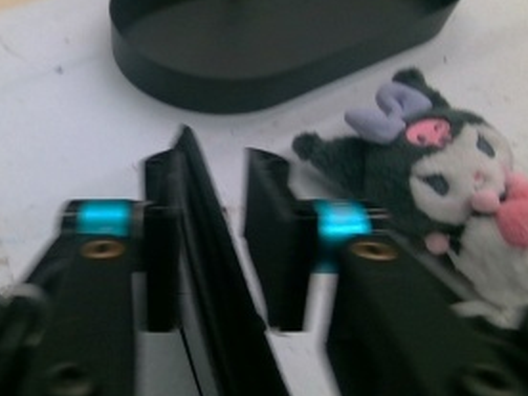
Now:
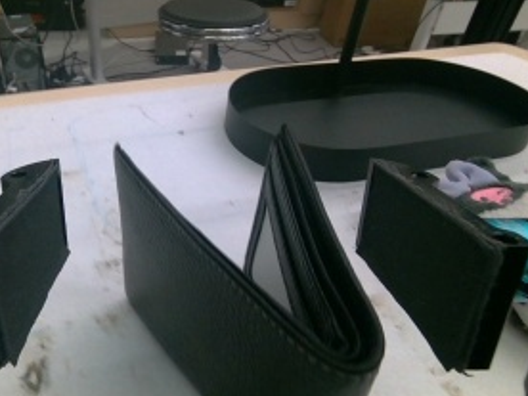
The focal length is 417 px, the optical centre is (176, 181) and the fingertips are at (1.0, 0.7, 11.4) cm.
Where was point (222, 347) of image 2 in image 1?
out of view
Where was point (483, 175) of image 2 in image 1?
[417, 100]
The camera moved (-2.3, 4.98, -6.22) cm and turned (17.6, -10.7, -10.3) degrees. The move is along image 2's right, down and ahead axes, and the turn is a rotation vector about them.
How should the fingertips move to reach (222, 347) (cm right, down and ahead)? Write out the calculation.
Same point in image 1: out of view, so can't triangulate
Estimated depth ~ 13.6 cm
Right of the camera = (x - centre x) * depth / focal length = (222 - 176) * 13.6 / 417 = 1.5 cm
Down from the camera = (y - centre y) * depth / focal length = (347 - 181) * 13.6 / 417 = 5.4 cm
From the fingertips = (right, down, depth) - fingertips = (1.5, 5.4, 13.6) - (1.0, 0.7, 11.4) = (0.5, 4.7, 2.2) cm
If I closed now, would that point be between the fingertips? no
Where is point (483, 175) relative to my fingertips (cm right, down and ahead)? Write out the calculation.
Same point in image 1: (417, 100)
Lens distortion: small
Corrected for the turn = (417, 100) rotated by (-17.6, 10.7, 10.3) degrees = (537, 286)
Parallax in y = 286 - 175 = 111 px
Pixels from centre = 286 - 181 = 105 px
Depth = (focal length * move down - pixels from centre * move ahead) / parallax = (417 * 4.98 - 105 * (-6.22)) / 111 = (2076.66 - (-653.1)) / 111 = 2729.76 / 111 = 24.6 cm
Right of the camera ~ 18.3 cm
Down from the camera ~ -0.4 cm
From the fingertips = (right, down, depth) - fingertips = (18.3, -0.4, 24.6) - (1.0, 0.7, 11.4) = (17.3, -1.1, 13.2) cm
If I closed now, would that point be between the fingertips? no
